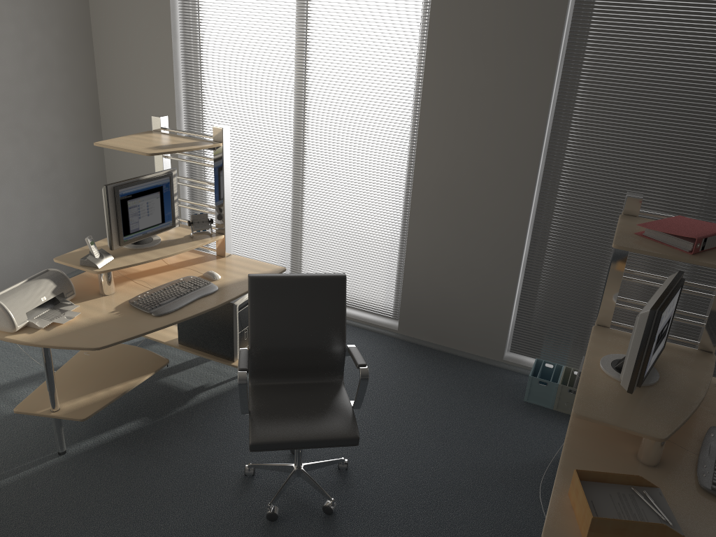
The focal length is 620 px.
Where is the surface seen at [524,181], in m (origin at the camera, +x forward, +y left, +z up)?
(3.89, -1.04, 0.55)

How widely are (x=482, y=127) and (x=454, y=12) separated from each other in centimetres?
70

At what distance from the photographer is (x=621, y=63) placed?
350cm

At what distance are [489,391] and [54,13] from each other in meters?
4.16

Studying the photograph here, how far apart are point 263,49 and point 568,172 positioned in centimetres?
226

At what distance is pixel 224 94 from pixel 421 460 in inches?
123

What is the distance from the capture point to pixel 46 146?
15.7ft

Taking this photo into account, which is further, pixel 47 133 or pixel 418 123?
pixel 47 133

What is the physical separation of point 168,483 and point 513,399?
7.11ft

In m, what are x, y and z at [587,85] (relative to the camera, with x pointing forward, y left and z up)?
(3.61, -1.34, 1.06)

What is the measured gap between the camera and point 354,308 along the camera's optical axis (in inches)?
190

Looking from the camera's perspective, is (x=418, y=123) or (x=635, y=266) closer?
(x=635, y=266)

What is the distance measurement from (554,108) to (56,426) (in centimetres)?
335

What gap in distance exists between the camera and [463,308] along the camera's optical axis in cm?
437

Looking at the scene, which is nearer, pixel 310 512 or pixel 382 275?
pixel 310 512

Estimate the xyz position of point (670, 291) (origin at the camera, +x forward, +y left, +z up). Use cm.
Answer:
(252, -127, -10)

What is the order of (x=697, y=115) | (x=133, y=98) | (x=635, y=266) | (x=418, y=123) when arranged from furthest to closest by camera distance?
(x=133, y=98), (x=418, y=123), (x=635, y=266), (x=697, y=115)

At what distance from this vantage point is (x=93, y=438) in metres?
3.43

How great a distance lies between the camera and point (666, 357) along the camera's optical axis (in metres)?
2.86

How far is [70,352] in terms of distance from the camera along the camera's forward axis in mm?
4195

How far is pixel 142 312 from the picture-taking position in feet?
10.7

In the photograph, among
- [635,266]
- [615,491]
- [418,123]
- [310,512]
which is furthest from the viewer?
[418,123]

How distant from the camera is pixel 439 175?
4110 mm
